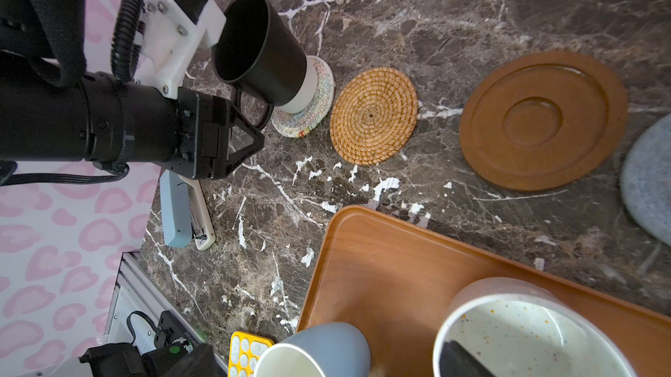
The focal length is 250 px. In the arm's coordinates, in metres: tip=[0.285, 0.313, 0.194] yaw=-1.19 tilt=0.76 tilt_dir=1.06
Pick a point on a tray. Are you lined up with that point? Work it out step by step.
Tray: pixel (375, 268)
Where the gripper would land if lowered straight down: (418, 287)
Error right in the image ≈ -0.044 m
Error up in the image ≈ 0.016 m
Image right, in the arm's axes = (cos(yaw), sin(yaw)) = (cos(-1.19), sin(-1.19)) = (0.372, -0.928)
Image up, in the arm's axes = (-sin(yaw), cos(yaw)) = (0.928, 0.372)
Move = error right × image right + error up × image up = -0.044 × (0.372, -0.928) + 0.016 × (0.928, 0.372) = (-0.002, 0.047) m
Target = tip + move = (0.285, 0.313) + (-0.002, 0.047) = (0.283, 0.360) m
Length of the move = √((-0.002)² + 0.047²) = 0.047 m
Lined up (within 0.02 m)? 0.047 ≥ 0.02, so no
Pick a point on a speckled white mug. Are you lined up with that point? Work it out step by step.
Speckled white mug: pixel (542, 361)
Where the gripper would land if lowered straight down: (418, 287)
Error right in the image ≈ 0.092 m
Error up in the image ≈ -0.044 m
Image right, in the arm's axes = (cos(yaw), sin(yaw)) = (cos(-1.19), sin(-1.19)) = (0.372, -0.928)
Image up, in the arm's axes = (-sin(yaw), cos(yaw)) = (0.928, 0.372)
Move = error right × image right + error up × image up = 0.092 × (0.372, -0.928) + (-0.044) × (0.928, 0.372) = (-0.007, -0.102) m
Target = tip + move = (0.285, 0.313) + (-0.007, -0.102) = (0.278, 0.211) m
Length of the move = √((-0.007)² + (-0.102)²) = 0.102 m
Lined up (within 0.02 m)? 0.102 ≥ 0.02, so no
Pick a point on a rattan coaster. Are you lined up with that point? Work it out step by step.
Rattan coaster: pixel (372, 116)
Where the gripper would land if lowered straight down: (418, 287)
Error right in the image ≈ -0.045 m
Error up in the image ≈ 0.178 m
Image right, in the arm's axes = (cos(yaw), sin(yaw)) = (cos(-1.19), sin(-1.19)) = (0.372, -0.928)
Image up, in the arm's axes = (-sin(yaw), cos(yaw)) = (0.928, 0.372)
Move = error right × image right + error up × image up = -0.045 × (0.372, -0.928) + 0.178 × (0.928, 0.372) = (0.148, 0.108) m
Target = tip + move = (0.285, 0.313) + (0.148, 0.108) = (0.433, 0.421) m
Length of the move = √(0.148² + 0.108²) = 0.183 m
Lined up (within 0.02 m)? 0.183 ≥ 0.02, so no
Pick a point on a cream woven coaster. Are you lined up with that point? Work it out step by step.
Cream woven coaster: pixel (315, 104)
Where the gripper would land if lowered straight down: (418, 287)
Error right in the image ≈ -0.122 m
Error up in the image ≈ 0.210 m
Image right, in the arm's axes = (cos(yaw), sin(yaw)) = (cos(-1.19), sin(-1.19)) = (0.372, -0.928)
Image up, in the arm's axes = (-sin(yaw), cos(yaw)) = (0.928, 0.372)
Move = error right × image right + error up × image up = -0.122 × (0.372, -0.928) + 0.210 × (0.928, 0.372) = (0.149, 0.191) m
Target = tip + move = (0.285, 0.313) + (0.149, 0.191) = (0.434, 0.504) m
Length of the move = √(0.149² + 0.191²) = 0.242 m
Lined up (within 0.02 m)? 0.242 ≥ 0.02, so no
